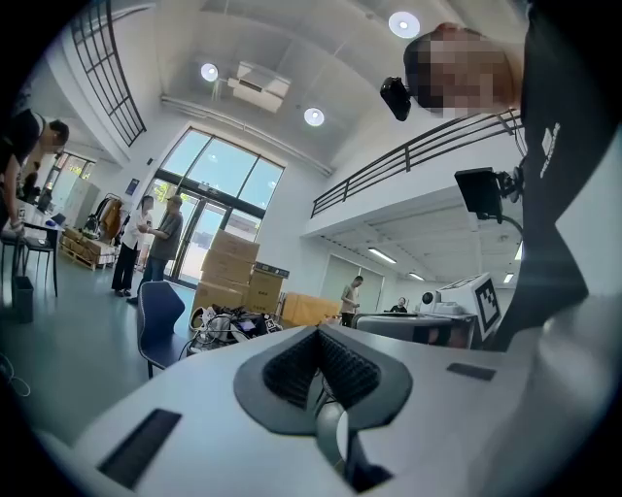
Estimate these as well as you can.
The distance from the camera to the spot at <352, 166> is 3.45 m.
In this image, the depth of the spot at <328, 287> is roughly 4.53 m.
The distance between the lens and the spot at <302, 236> is 4.14 m.
The depth of the spot at <307, 181> is 4.41 m.
As the crow flies, the spot at <352, 166> to the spot at <328, 287> is 3.59 m.
